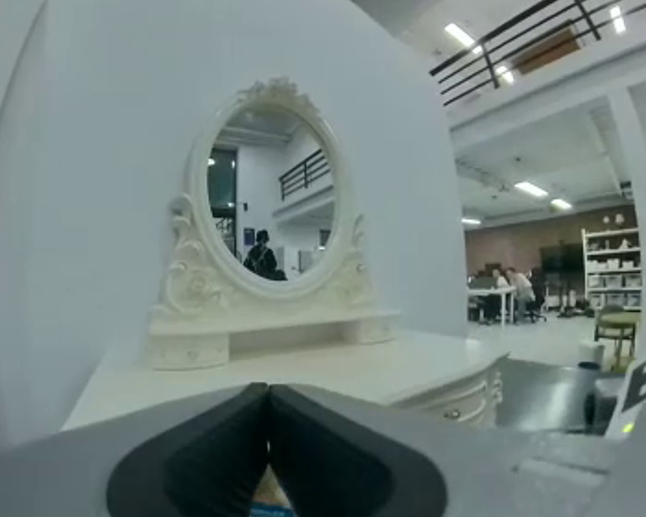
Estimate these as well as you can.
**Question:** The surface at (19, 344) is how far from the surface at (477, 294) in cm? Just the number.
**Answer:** 759.5

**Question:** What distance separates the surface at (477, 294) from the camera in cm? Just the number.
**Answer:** 653.3

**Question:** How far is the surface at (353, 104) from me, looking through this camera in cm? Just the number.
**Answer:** 106.3

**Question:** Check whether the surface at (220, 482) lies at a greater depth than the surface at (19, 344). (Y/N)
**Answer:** N

